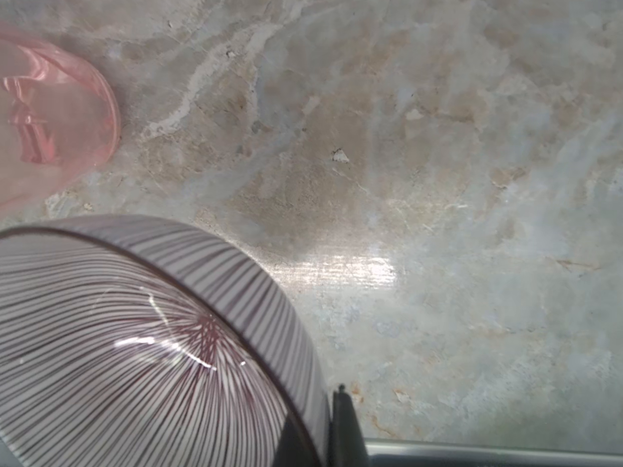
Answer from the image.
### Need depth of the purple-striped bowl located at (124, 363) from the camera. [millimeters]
130 millimeters

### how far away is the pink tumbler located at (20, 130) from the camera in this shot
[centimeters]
12.4 centimeters

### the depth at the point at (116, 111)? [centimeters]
18.5 centimeters

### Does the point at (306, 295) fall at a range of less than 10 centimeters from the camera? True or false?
false

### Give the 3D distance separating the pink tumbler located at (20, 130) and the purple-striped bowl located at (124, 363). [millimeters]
89 millimeters

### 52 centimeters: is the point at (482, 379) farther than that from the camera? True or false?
false

